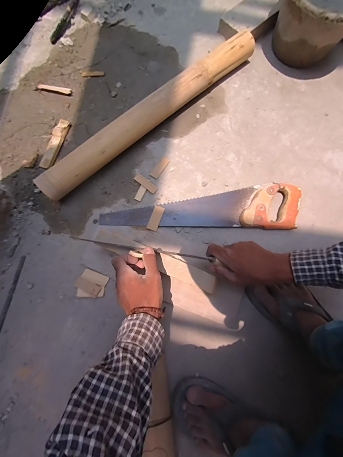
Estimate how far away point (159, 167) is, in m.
0.566
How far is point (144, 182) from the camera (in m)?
0.546
